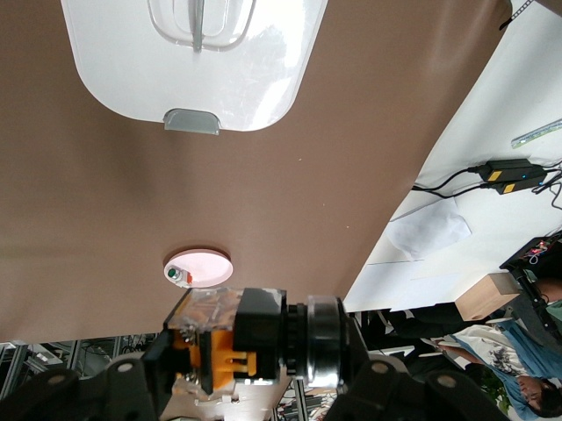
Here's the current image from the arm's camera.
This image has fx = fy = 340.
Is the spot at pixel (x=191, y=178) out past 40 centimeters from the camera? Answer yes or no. yes
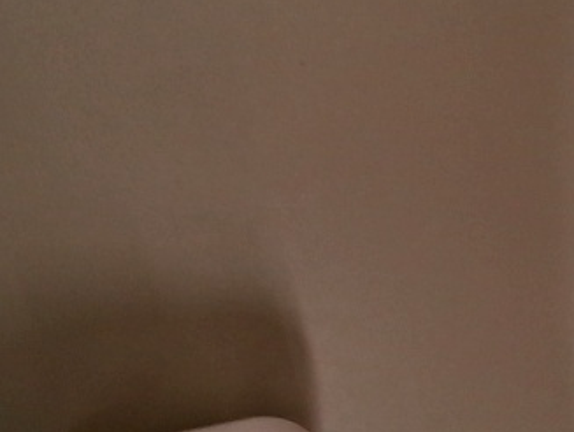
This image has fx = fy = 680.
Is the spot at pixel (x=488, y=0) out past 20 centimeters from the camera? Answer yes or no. yes
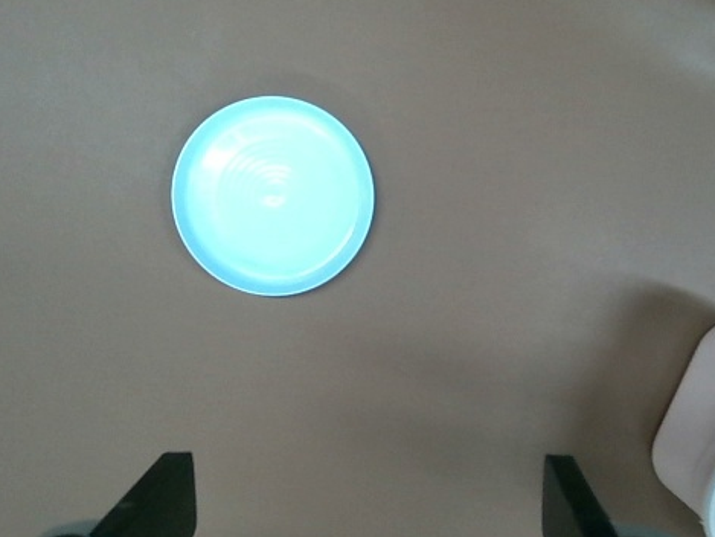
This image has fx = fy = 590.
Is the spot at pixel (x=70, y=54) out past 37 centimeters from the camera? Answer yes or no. yes
